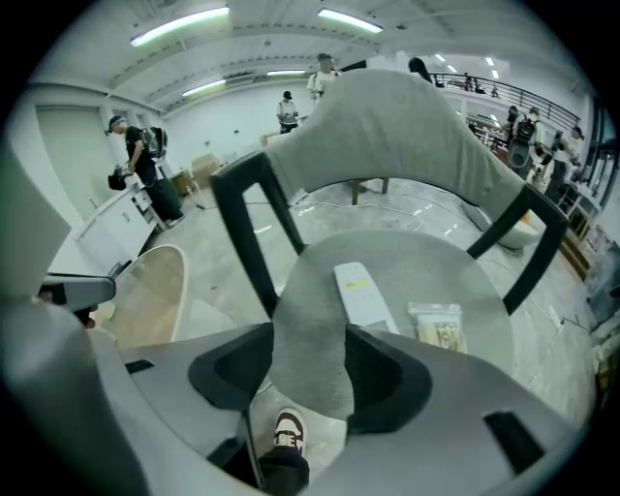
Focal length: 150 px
> Do you see a remote anywhere?
yes
> need distance point x=273, y=274 to point x=188, y=177
(in centimeters)
Somewhere around 368.9 centimeters.
